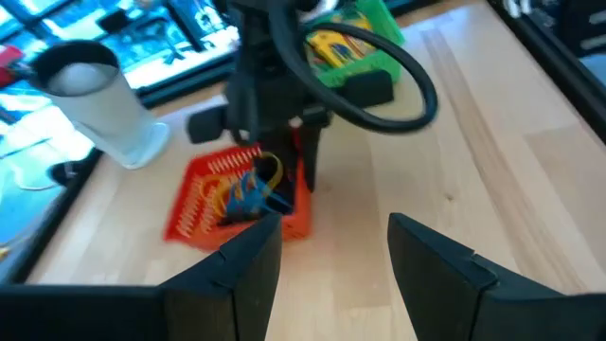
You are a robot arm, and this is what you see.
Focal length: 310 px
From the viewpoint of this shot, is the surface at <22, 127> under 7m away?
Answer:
yes
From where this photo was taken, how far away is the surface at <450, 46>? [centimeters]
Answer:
It's about 40.0cm away.
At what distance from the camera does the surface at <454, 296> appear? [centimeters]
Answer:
The camera is 6.6cm from the surface at <454, 296>.
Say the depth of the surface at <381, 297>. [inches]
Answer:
Looks like 9.7in.
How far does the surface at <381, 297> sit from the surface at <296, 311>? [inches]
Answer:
About 2.9in, straight-line.
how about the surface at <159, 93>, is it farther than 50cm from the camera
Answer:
yes
